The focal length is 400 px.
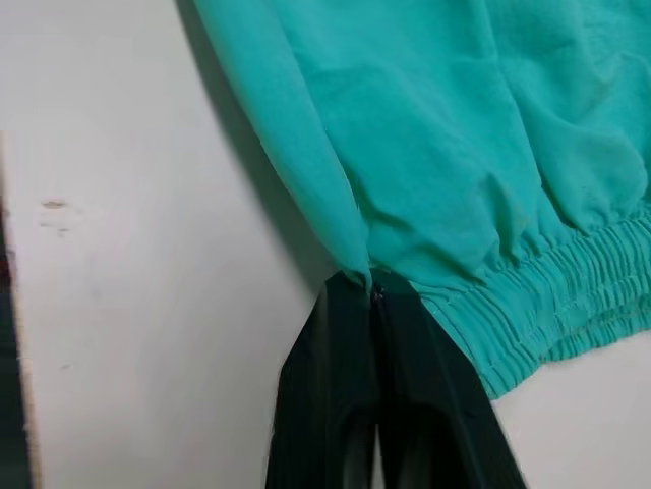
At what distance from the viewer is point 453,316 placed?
0.323 feet

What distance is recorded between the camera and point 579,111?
0.129m

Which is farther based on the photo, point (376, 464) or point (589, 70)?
point (589, 70)

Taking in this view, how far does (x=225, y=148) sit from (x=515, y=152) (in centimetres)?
8.3

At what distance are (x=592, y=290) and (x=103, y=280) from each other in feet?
0.441

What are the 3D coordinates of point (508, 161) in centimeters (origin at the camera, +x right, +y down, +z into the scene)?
(5.3, -2.3, 11.4)

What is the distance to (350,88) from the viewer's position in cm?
10.3

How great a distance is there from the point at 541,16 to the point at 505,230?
0.075 meters

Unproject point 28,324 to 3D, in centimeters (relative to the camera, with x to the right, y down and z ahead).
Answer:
(-6.6, 1.8, 9.0)

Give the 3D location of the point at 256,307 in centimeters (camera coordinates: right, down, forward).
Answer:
(-1.7, 1.7, 10.6)

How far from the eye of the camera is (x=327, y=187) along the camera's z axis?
90mm

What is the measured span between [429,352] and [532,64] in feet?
0.363

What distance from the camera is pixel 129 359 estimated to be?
9.5cm

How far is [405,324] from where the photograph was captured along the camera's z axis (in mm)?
71

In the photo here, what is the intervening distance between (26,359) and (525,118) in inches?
5.84

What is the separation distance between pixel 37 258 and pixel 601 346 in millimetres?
157

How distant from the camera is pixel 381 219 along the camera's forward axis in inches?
3.84

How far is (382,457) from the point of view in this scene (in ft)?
0.229

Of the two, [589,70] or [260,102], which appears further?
[589,70]

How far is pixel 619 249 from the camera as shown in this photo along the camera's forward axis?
0.396 ft
